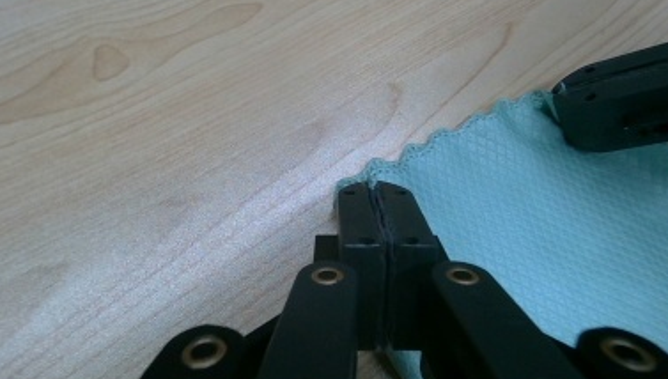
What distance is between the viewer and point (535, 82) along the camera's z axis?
14.9 cm

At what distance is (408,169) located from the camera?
0.11 meters

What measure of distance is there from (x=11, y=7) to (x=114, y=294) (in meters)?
0.11

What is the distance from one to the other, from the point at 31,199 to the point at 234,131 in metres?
0.06

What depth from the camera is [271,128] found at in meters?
0.12

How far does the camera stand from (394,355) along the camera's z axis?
0.282 feet

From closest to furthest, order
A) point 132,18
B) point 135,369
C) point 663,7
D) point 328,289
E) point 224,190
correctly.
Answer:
point 328,289 < point 135,369 < point 224,190 < point 132,18 < point 663,7

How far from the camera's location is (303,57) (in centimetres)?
13.9

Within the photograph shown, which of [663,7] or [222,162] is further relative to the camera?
[663,7]

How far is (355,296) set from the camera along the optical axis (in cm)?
6.4

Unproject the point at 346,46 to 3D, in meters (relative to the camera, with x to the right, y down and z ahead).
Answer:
(0.005, -0.053, 0.144)

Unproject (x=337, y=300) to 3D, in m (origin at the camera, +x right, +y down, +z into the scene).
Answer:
(0.001, 0.018, 0.063)

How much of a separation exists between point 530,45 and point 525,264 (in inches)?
4.09

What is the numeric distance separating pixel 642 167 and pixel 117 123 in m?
0.17

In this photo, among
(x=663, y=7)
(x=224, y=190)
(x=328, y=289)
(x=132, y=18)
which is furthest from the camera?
(x=663, y=7)

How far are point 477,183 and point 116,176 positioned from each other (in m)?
0.10

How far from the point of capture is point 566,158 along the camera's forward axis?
11.8cm

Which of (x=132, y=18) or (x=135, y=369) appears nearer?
(x=135, y=369)

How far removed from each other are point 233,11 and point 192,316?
0.11 metres

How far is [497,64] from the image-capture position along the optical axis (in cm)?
15.1

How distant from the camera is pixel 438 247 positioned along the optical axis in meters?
0.08

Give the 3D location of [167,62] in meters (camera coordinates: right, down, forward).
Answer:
(-0.057, -0.043, 0.130)

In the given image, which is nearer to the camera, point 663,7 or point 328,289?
point 328,289
